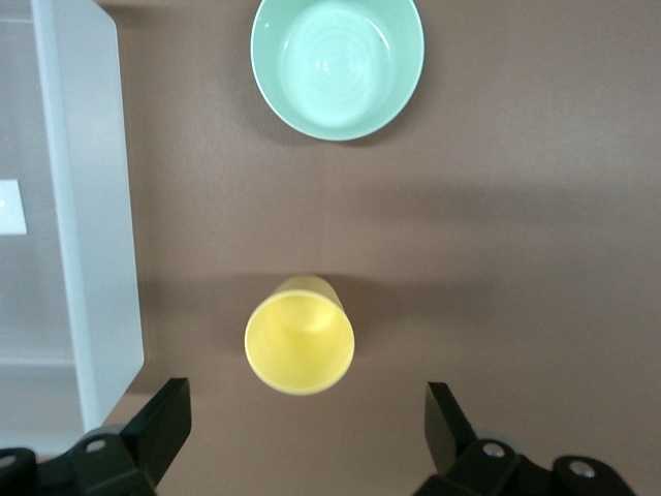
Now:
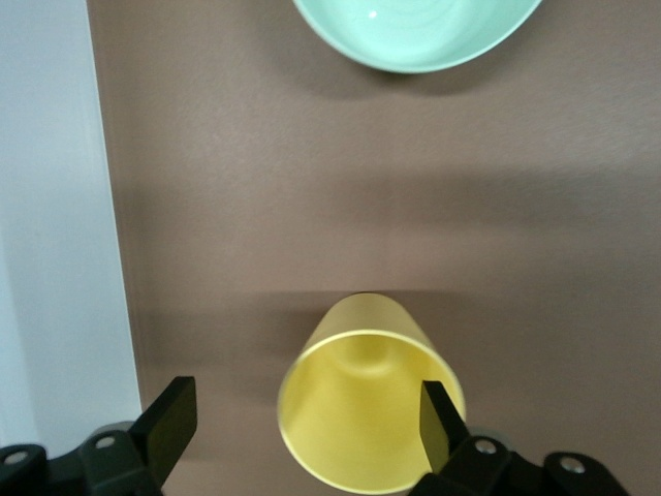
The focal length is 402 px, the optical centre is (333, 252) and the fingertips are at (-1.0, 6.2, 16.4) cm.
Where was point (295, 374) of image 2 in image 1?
[255, 322]
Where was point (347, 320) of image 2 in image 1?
[289, 287]
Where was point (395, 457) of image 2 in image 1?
[317, 373]
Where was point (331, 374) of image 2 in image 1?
[278, 326]
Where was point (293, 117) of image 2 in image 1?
[260, 155]
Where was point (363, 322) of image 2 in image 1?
[299, 287]
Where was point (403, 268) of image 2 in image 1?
[331, 258]
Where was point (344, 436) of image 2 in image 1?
[285, 362]
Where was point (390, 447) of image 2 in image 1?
[315, 369]
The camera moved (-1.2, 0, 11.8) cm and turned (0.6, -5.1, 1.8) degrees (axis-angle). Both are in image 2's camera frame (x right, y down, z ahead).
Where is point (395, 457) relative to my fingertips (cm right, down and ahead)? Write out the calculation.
Match in image 1: (317, 373)
Lens distortion: small
Without the rotation = (317, 373) rotated by (-0.6, 5.1, -1.8) degrees = (357, 378)
Parallax in y = 378 − 457 = -79 px
Pixels from centre = 378 − 252 = 126 px
Depth = (focal length × move down − pixels from centre × move ahead) / parallax = (402 × 0 − 126 × 11.8) / (-79) = (0 − 1486.8) / (-79) = -1486.8 / (-79) = 18.8 cm
Right of the camera = (x − centre x) × depth / focal length = (395 − 333) × 18.8 / 402 = 2.9 cm
Down from the camera = (y − centre y) × depth / focal length = (457 − 252) × 18.8 / 402 = 9.6 cm
From the fingertips = (right, down, depth) − fingertips = (2.9, 9.6, 18.8) − (-1.0, 6.2, 16.4) = (3.9, 3.4, 2.4) cm
Would closing now pinch that exact spot? no
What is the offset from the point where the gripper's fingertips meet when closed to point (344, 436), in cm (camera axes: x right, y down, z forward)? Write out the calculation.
Match in image 1: (285, 362)
Lens distortion: small
Without the rotation = (285, 362) rotated by (-0.6, 5.1, -1.8) degrees = (324, 367)
Parallax in y = 367 − 436 = -69 px
Pixels from centre = 367 − 252 = 115 px
Depth = (focal length × move down − pixels from centre × move ahead) / parallax = (402 × 0 − 115 × 11.8) / (-69) = (0 − 1357) / (-69) = -1357 / (-69) = 19.7 cm
Right of the camera = (x − centre x) × depth / focal length = (344 − 333) × 19.7 / 402 = 0.5 cm
Down from the camera = (y − centre y) × depth / focal length = (436 − 252) × 19.7 / 402 = 9.0 cm
From the fingertips = (right, down, depth) − fingertips = (0.5, 9.0, 19.7) − (-1.0, 6.2, 16.4) = (1.5, 2.8, 3.3) cm
Would closing now pinch that exact spot? no
